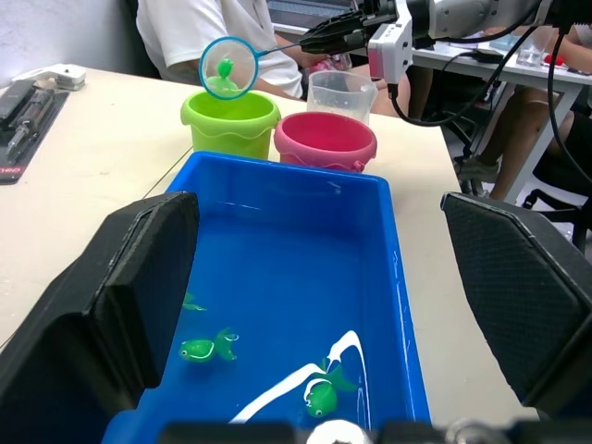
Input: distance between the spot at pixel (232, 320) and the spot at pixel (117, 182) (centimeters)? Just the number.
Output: 25.9
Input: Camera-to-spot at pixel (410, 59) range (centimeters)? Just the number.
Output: 33.0
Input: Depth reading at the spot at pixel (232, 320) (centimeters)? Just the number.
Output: 26.8
